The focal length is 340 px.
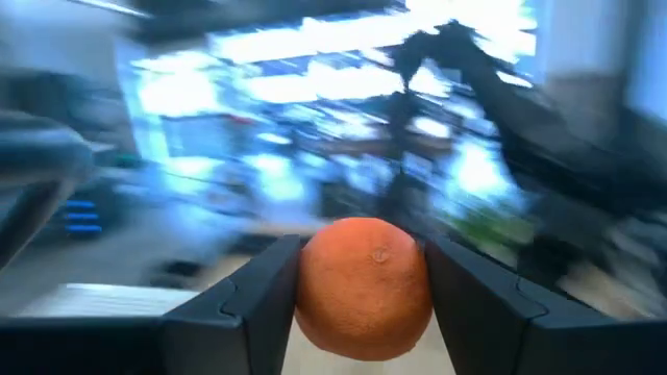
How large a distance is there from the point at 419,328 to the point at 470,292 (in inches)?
0.99

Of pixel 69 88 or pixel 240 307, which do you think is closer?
pixel 240 307

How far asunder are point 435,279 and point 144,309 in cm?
35.2

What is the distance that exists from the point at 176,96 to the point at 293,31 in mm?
1440

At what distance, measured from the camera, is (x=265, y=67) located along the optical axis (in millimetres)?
3396

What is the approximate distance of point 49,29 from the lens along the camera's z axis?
3.264m

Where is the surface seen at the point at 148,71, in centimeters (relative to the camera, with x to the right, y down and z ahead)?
(-199.1, -127.2, 355.9)

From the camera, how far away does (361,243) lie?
0.325ft

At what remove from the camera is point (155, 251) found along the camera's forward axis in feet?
9.129

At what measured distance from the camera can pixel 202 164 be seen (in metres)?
3.656

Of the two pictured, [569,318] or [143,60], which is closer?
[569,318]

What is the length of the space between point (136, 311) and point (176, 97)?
3765 mm

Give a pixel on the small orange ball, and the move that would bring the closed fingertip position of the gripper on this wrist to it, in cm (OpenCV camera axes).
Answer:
(365, 288), offset (-0.2, 0.7, -1.7)

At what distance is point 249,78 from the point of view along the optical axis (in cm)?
345.4

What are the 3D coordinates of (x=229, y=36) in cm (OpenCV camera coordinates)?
(-108.0, -157.0, 342.1)

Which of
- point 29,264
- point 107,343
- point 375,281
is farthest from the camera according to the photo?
point 29,264

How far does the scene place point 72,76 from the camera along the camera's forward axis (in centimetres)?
338.7

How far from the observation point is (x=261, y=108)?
11.446 feet
